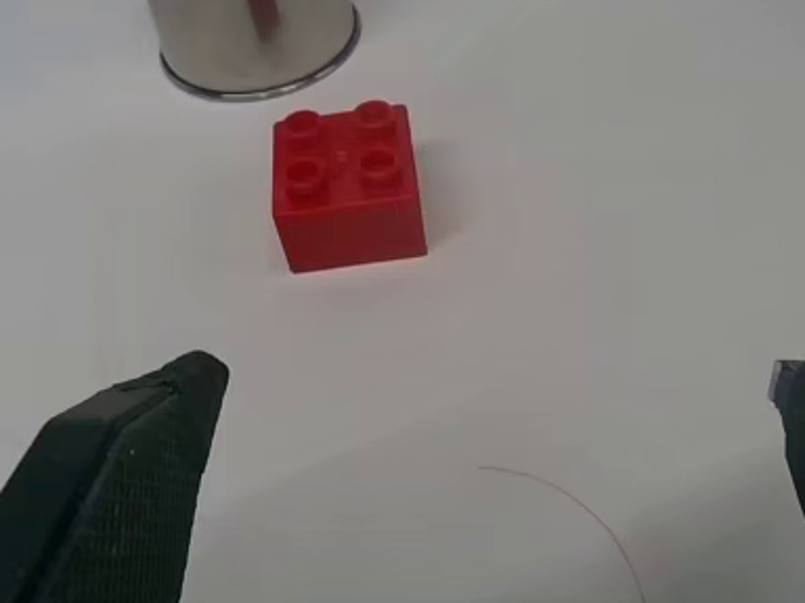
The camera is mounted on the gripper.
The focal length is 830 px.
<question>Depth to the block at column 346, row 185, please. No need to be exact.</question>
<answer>17 cm</answer>
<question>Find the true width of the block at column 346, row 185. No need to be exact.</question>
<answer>3 cm</answer>
